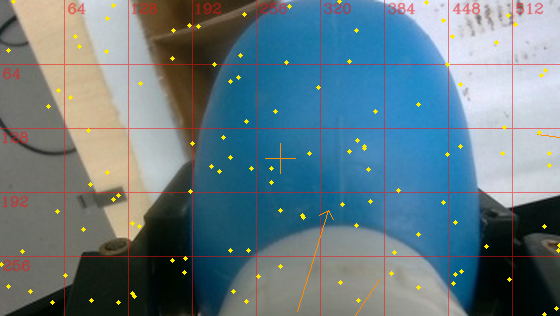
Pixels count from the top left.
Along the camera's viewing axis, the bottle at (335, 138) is 68 millimetres out.
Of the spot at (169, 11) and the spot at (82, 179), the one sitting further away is the spot at (82, 179).
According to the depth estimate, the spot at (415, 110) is 71 millimetres from the camera.
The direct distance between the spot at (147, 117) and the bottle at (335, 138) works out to 409 millimetres.
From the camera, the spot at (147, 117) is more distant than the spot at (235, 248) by 365 millimetres.
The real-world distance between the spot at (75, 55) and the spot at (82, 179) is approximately 877 millimetres.
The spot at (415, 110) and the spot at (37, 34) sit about 507 millimetres from each other.
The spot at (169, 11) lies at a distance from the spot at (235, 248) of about 311 millimetres.
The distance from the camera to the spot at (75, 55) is 433 millimetres.
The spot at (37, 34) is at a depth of 430 millimetres.
